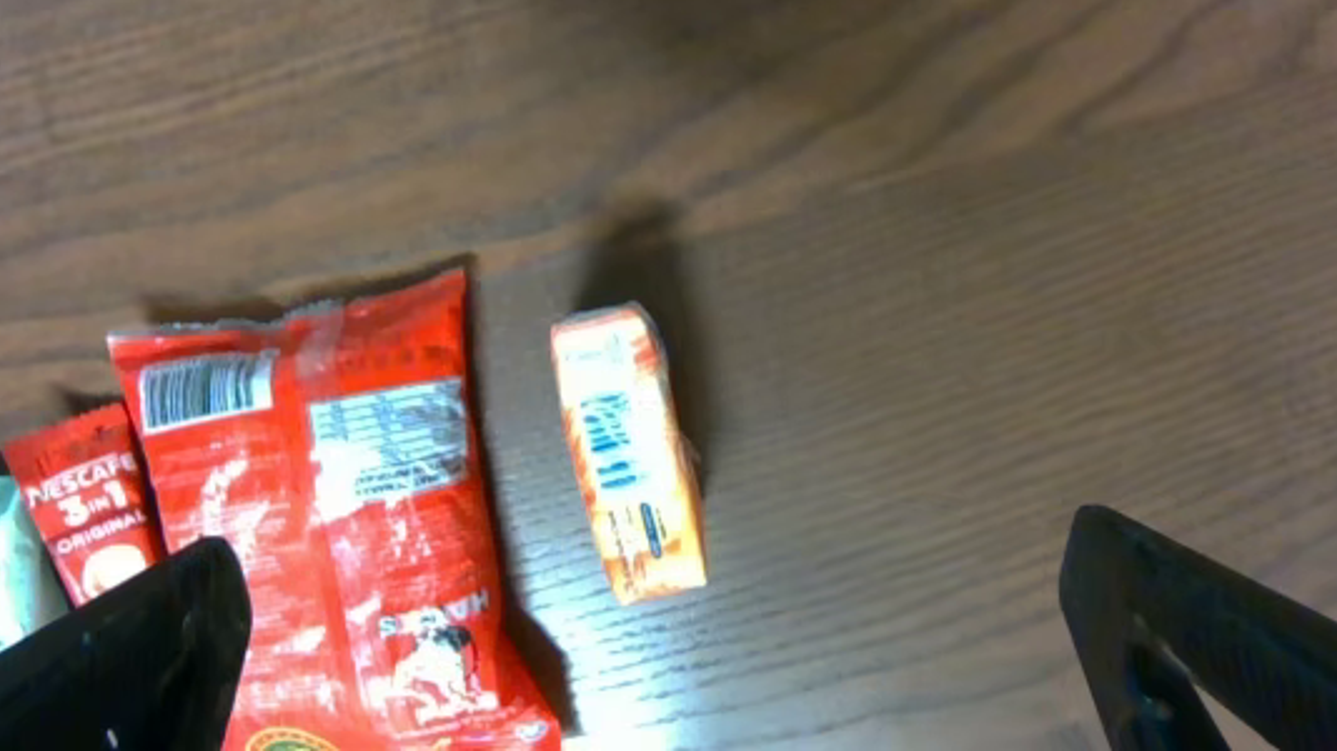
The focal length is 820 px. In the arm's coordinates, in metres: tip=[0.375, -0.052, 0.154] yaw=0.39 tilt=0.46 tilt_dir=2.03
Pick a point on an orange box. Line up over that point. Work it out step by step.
Orange box: pixel (622, 429)
Where the gripper would land: (651, 447)
Gap right in the image ≈ -0.007 m
Gap up in the image ≈ 0.004 m
Image right, in the arm's axes = (cos(yaw), sin(yaw)) = (cos(0.39), sin(0.39)) = (0.925, 0.380)
Image up, in the arm's axes = (-sin(yaw), cos(yaw)) = (-0.380, 0.925)
Move = gap right × image right + gap up × image up = -0.007 × (0.925, 0.380) + 0.004 × (-0.380, 0.925) = (-0.008, 0.001) m
Goal = tip + move = (0.375, -0.052) + (-0.008, 0.001) = (0.367, -0.051) m
Length of the move = √((-0.008)² + 0.001²) = 0.008 m
Lined up before moving (within 0.02 m)? 0.008 < 0.02, so yes
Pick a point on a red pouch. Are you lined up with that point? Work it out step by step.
Red pouch: pixel (71, 461)
Where the gripper would land: (651, 447)
Gap right in the image ≈ -0.174 m
Gap up in the image ≈ -0.012 m
Image right, in the arm's axes = (cos(yaw), sin(yaw)) = (cos(0.39), sin(0.39)) = (0.925, 0.380)
Image up, in the arm's axes = (-sin(yaw), cos(yaw)) = (-0.380, 0.925)
Move = gap right × image right + gap up × image up = -0.174 × (0.925, 0.380) + (-0.012) × (-0.380, 0.925) = (-0.156, -0.077) m
Goal = tip + move = (0.375, -0.052) + (-0.156, -0.077) = (0.219, -0.129) m
Length of the move = √((-0.156)² + (-0.077)²) = 0.174 m
Lined up (within 0.02 m)? 0.174 ≥ 0.02, so no
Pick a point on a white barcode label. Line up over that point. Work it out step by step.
White barcode label: pixel (199, 389)
Where the gripper would land: (651, 447)
Gap right in the image ≈ -0.132 m
Gap up in the image ≈ 0.011 m
Image right, in the arm's axes = (cos(yaw), sin(yaw)) = (cos(0.39), sin(0.39)) = (0.925, 0.380)
Image up, in the arm's axes = (-sin(yaw), cos(yaw)) = (-0.380, 0.925)
Move = gap right × image right + gap up × image up = -0.132 × (0.925, 0.380) + 0.011 × (-0.380, 0.925) = (-0.126, -0.040) m
Goal = tip + move = (0.375, -0.052) + (-0.126, -0.040) = (0.249, -0.092) m
Length of the move = √((-0.126)² + (-0.040)²) = 0.132 m
Lined up before moving (within 0.02 m)? 0.132 ≥ 0.02, so no
